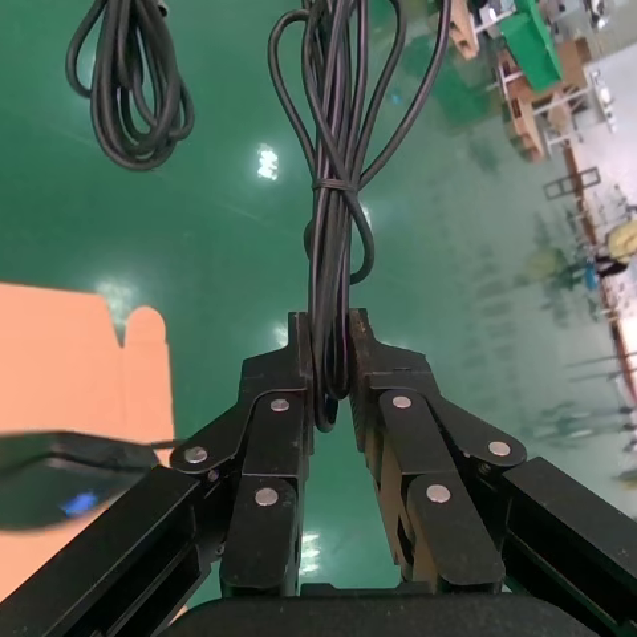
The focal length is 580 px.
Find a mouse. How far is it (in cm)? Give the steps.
Location: (39, 481)
Opposite edges: (59, 430), (59, 527)
Size in the image = 527 - 430 = 97 px
True size ≈ 7.7 cm
Distance = focal length × true size / size in the image = 580 × 7.7 / 97 = 46.0 cm
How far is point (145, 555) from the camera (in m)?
0.085
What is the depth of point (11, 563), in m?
0.436
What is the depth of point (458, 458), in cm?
10.2
